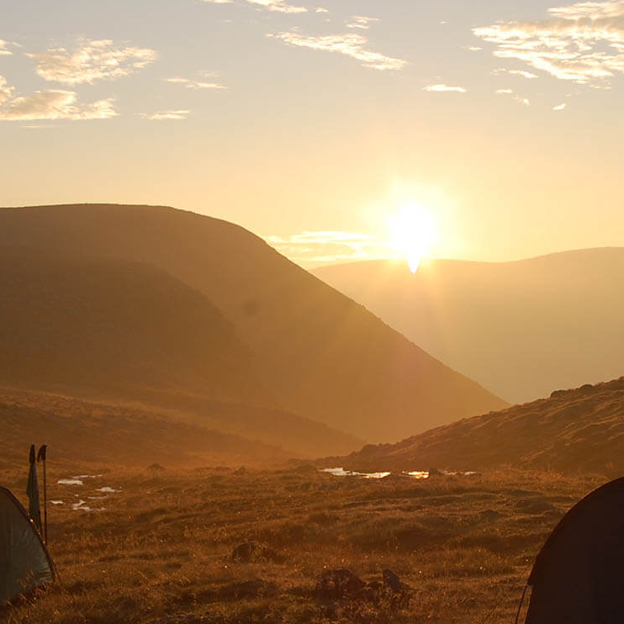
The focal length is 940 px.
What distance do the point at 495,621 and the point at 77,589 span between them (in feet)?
24.8

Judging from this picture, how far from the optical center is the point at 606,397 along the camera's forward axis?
41715 mm

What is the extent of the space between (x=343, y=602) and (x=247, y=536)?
7.52 m

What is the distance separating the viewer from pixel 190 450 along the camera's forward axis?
5800 cm

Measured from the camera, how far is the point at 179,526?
24.5m

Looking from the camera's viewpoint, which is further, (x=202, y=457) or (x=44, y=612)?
(x=202, y=457)

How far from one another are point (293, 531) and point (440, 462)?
18.9 metres

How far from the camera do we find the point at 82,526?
994 inches

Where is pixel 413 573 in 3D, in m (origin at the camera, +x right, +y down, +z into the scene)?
(1.90, 4.92, 17.17)

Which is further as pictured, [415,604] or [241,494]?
[241,494]

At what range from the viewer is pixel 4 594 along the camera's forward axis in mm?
15337

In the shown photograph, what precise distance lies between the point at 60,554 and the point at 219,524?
484 centimetres

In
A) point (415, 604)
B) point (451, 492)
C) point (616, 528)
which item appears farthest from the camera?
point (451, 492)

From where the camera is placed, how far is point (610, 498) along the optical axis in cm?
1115

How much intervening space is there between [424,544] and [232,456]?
39778 mm

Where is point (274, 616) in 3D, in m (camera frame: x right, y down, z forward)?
(-0.58, 4.64, 14.02)

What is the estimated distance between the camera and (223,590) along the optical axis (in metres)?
15.6

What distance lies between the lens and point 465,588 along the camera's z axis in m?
15.4

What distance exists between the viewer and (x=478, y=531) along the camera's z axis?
20.4 metres

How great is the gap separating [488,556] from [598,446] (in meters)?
17.5

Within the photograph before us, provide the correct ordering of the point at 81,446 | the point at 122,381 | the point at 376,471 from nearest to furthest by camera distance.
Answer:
the point at 376,471
the point at 81,446
the point at 122,381

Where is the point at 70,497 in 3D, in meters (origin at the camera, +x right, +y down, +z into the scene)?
(-8.59, 6.62, 33.29)

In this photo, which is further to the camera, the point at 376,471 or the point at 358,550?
the point at 376,471
